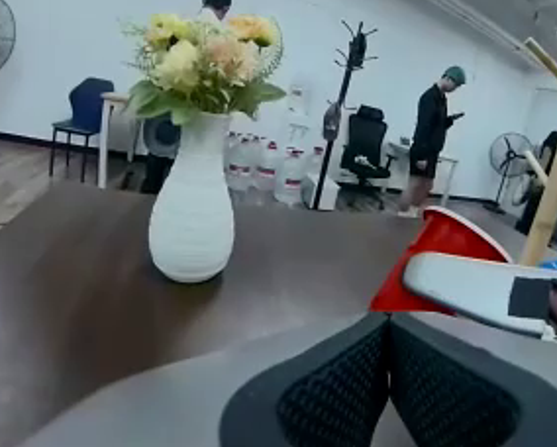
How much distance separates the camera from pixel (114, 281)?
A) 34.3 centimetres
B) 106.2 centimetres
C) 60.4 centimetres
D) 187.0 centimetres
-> A
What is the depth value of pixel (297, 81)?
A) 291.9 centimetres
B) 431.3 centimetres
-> A
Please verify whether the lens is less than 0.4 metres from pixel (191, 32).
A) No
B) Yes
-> B
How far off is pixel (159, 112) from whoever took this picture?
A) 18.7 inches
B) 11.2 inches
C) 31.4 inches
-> B
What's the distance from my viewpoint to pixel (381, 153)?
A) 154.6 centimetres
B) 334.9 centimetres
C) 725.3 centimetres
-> B
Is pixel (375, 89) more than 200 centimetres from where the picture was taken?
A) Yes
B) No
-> A
